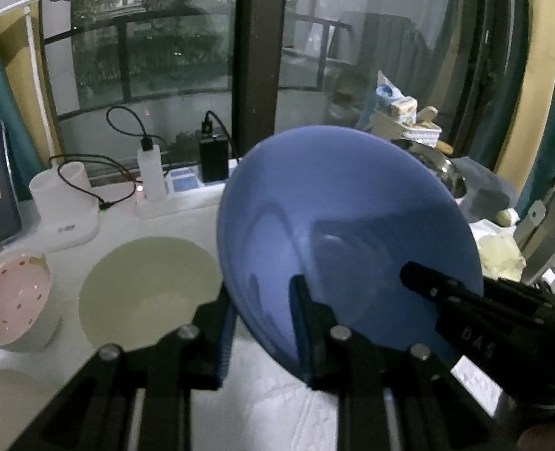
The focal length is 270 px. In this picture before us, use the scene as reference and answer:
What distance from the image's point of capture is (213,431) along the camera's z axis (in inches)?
5.86

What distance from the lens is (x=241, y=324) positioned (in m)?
0.226

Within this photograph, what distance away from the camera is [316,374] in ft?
0.228

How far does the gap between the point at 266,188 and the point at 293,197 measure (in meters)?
0.028

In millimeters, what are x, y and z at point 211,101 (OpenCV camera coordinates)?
(-128, -245, 469)

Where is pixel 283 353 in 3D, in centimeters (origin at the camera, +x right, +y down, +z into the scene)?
(0.3, 4.9, 9.3)

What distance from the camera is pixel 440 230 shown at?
16.5 cm

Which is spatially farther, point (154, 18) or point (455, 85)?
point (455, 85)

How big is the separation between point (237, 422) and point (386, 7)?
761 millimetres

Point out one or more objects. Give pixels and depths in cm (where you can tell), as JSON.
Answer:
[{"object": "cream dish", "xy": [2, 413]}, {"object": "pink-lined white bowl", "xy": [13, 301]}, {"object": "pale green bowl", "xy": [148, 288], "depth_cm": 21.7}, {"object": "white container", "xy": [66, 207], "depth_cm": 26.4}, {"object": "large blue bowl", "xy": [328, 207], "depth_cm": 20.8}]

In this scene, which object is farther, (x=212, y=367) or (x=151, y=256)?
(x=151, y=256)

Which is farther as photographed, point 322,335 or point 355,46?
point 355,46

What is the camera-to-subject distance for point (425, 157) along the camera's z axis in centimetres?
29.9

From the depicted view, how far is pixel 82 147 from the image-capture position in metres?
0.400

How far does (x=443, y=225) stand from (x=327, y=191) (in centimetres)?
9.4

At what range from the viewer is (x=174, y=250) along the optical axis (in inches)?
8.24

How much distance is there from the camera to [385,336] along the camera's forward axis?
0.508 ft

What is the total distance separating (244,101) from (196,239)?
10.98 inches
